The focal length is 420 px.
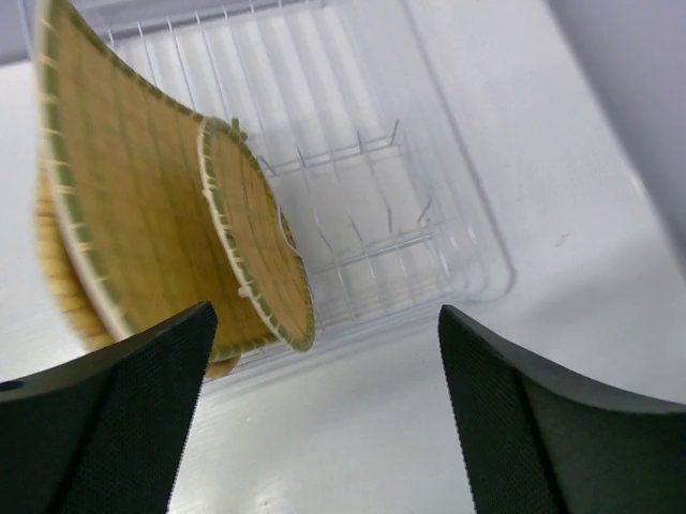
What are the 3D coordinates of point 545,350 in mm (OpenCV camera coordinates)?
(203, 91, 416)

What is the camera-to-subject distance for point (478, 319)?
41.6 cm

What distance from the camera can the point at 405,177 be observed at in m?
0.439

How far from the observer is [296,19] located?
1.523 feet

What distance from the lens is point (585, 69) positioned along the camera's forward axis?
1.600 ft

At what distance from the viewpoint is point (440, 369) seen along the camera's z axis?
1.324 ft

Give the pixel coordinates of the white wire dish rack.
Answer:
(375,230)

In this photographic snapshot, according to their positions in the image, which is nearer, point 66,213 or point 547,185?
point 66,213

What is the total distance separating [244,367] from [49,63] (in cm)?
27.6

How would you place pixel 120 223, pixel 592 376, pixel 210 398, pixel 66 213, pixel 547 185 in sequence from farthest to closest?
pixel 547 185 > pixel 592 376 > pixel 210 398 > pixel 120 223 > pixel 66 213

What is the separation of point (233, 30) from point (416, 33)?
205 millimetres

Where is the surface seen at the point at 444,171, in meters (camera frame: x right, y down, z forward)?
(0.109, -0.093, 0.444)

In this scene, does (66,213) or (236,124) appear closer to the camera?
(66,213)

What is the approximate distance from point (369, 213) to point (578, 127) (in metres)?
0.264

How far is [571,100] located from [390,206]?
0.253m

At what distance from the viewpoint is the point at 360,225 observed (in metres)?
0.424

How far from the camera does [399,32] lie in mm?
473

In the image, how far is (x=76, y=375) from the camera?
0.271ft
